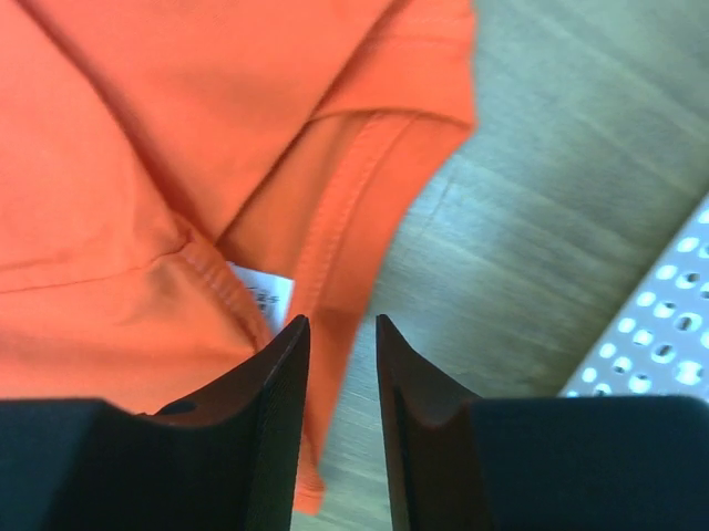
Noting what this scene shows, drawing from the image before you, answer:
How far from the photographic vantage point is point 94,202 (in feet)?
0.492

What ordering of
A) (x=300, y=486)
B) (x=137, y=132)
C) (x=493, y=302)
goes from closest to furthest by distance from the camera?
(x=300, y=486) → (x=137, y=132) → (x=493, y=302)

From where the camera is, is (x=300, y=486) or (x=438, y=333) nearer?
(x=300, y=486)

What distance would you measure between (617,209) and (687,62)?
0.053m

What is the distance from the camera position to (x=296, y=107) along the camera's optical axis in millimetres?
146

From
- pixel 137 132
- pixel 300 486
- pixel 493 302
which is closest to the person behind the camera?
pixel 300 486

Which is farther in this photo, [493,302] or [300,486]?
[493,302]

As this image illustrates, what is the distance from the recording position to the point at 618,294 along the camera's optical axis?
173 mm

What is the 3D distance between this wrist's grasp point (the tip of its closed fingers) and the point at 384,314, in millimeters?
22

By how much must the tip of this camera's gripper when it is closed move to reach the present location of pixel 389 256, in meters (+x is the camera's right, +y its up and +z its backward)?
(0.017, 0.024, -0.014)

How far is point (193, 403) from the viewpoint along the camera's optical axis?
7.7 cm

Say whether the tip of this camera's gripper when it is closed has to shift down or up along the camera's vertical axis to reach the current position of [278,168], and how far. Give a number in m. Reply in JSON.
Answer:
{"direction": "up", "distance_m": 0.054}

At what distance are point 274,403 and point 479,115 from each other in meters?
0.121

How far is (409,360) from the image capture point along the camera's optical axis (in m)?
0.103

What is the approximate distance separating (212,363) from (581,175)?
0.153 metres

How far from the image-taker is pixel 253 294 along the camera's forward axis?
0.165m

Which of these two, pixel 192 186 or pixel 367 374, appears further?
pixel 367 374

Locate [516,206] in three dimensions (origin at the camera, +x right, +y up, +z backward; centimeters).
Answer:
(5.9, 2.3, -16.0)

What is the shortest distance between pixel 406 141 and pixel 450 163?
1.7 centimetres

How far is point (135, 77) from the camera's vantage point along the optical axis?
142 millimetres

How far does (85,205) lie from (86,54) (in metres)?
0.049

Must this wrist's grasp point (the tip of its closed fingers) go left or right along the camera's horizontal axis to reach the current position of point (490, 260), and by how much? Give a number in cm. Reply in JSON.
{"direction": "right", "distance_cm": 5.6}

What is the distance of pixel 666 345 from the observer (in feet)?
0.434

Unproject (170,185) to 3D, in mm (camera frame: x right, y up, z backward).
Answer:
(-65, 29, -152)

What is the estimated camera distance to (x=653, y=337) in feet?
0.455

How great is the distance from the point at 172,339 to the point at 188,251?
1.37 inches

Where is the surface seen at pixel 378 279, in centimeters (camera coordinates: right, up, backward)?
(0.8, -0.4, -16.5)
